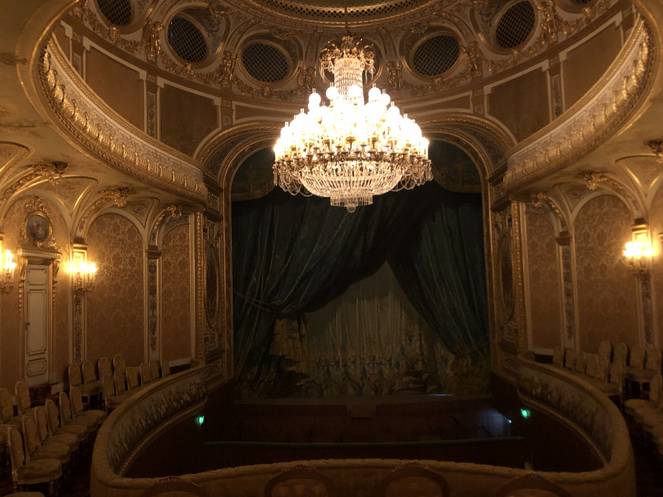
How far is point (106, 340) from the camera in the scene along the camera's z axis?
10385 mm

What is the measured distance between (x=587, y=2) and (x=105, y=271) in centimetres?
927

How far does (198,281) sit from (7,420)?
4.33 meters

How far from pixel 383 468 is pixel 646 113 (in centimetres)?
450

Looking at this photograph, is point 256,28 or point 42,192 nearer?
point 42,192

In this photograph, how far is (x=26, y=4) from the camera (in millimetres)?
3683

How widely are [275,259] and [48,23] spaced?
926 cm

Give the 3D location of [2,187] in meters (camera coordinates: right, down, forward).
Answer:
(-4.58, -0.85, 7.93)

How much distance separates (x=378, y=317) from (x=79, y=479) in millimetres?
7922

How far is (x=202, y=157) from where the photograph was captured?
35.8ft

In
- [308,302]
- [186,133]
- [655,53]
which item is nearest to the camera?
[655,53]

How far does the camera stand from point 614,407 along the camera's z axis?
6032 mm

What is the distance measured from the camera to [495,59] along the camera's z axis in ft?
35.2

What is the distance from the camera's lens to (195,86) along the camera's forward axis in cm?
1082

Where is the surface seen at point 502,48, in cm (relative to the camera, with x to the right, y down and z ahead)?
(320, -374, 1057)

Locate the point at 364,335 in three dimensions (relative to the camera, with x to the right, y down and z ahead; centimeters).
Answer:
(78, 206, 1345)

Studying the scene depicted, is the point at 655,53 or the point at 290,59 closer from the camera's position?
the point at 655,53

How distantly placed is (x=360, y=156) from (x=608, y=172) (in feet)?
14.9

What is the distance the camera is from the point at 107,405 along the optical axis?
28.8 ft

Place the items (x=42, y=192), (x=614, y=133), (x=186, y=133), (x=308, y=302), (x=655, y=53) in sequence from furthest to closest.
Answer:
(x=308, y=302), (x=186, y=133), (x=42, y=192), (x=614, y=133), (x=655, y=53)

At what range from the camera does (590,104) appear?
25.1 ft

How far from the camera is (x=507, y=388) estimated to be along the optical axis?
36.4 feet
